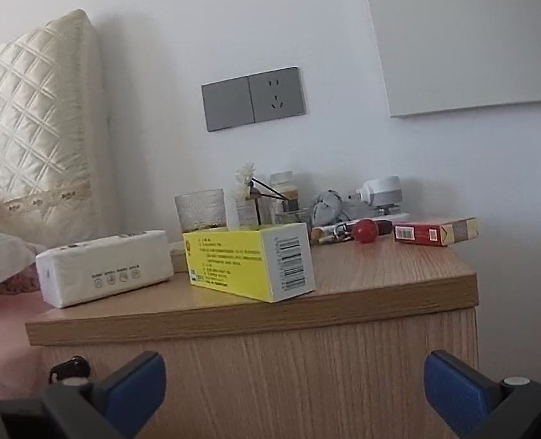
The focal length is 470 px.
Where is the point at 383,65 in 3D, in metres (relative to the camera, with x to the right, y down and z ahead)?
(0.183, -0.257, 0.739)

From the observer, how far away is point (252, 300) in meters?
0.357

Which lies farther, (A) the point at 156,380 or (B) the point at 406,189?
(B) the point at 406,189

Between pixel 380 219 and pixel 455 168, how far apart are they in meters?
0.199

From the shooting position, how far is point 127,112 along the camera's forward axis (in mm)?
842

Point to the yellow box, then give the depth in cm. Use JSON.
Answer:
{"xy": [250, 261], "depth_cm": 34.9}

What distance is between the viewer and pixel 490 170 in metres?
0.739

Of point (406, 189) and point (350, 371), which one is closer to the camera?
point (350, 371)

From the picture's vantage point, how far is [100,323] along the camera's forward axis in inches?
14.98

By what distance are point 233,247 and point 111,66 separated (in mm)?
632

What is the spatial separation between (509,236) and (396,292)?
0.525 m

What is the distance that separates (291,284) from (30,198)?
1.912 ft

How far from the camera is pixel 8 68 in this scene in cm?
74.8

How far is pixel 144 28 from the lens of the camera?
0.825 m

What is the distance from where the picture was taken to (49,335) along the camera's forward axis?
0.396 m

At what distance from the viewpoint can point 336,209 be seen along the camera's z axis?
2.304 ft

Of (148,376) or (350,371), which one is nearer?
(148,376)

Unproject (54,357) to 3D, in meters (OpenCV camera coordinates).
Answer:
(-0.208, 0.129, 0.406)
